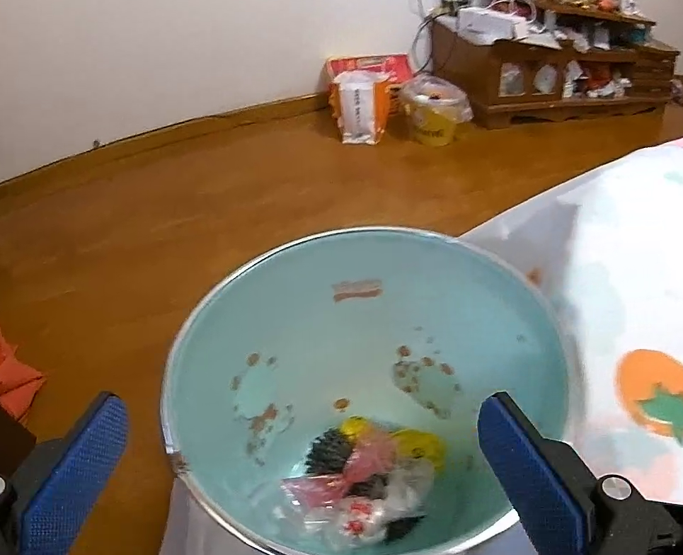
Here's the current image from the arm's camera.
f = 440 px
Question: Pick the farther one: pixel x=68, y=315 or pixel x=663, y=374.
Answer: Pixel x=68, y=315.

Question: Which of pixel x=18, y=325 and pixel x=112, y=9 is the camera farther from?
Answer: Pixel x=112, y=9.

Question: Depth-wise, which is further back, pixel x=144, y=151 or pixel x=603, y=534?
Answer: Pixel x=144, y=151.

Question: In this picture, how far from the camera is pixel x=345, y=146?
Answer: 165.0 centimeters.

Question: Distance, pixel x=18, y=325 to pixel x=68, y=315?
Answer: 18.9 centimeters.

